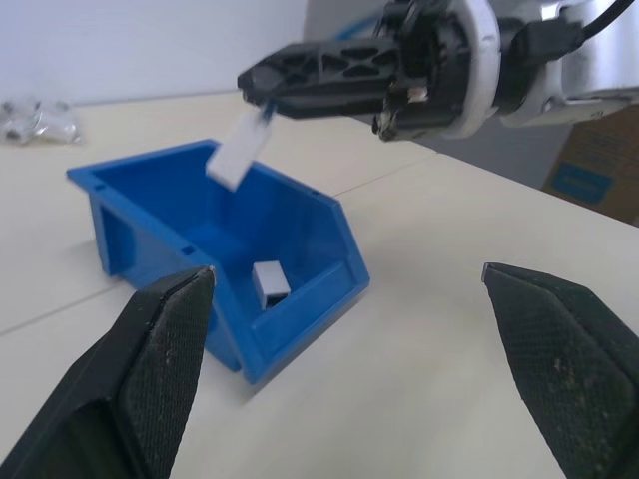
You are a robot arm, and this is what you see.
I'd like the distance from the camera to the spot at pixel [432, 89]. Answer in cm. 17.9
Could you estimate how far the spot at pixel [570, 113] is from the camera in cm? 19.7
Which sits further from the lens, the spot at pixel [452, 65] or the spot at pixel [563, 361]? spot at pixel [452, 65]
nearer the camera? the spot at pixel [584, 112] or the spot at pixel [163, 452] spot at pixel [163, 452]
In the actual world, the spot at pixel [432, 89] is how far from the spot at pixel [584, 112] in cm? 8.4
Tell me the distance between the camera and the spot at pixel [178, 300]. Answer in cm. 7.6
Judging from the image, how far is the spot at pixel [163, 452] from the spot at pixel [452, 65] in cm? 17.9
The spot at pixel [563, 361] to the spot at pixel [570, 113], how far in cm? 17.4
